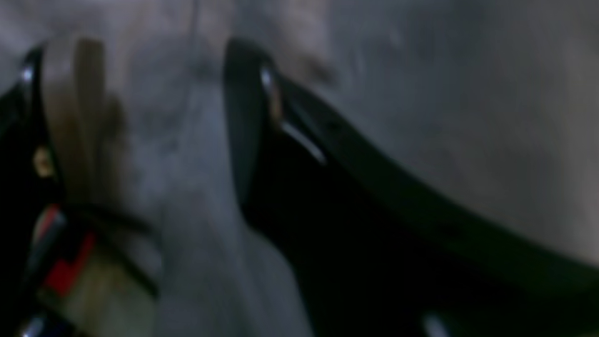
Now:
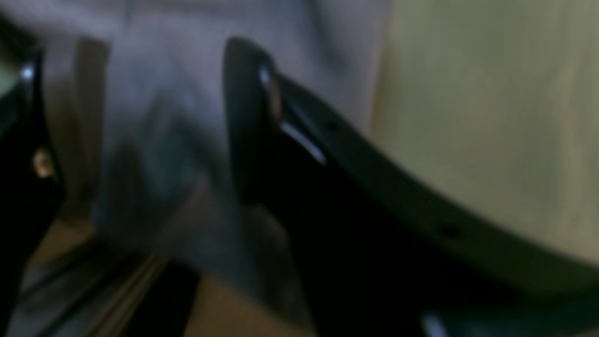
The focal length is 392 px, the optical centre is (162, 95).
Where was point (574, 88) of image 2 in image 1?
out of view
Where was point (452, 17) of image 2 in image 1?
out of view
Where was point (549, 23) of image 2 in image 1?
out of view
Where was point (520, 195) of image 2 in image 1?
out of view
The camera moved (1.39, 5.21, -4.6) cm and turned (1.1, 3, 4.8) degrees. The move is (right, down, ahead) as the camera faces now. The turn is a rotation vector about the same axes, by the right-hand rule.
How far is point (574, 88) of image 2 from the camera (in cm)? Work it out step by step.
Same point in image 1: out of view, so can't triangulate
Estimated depth: about 13.5 cm
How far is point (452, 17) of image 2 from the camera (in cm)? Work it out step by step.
Same point in image 1: out of view, so can't triangulate
Estimated depth: about 14.6 cm
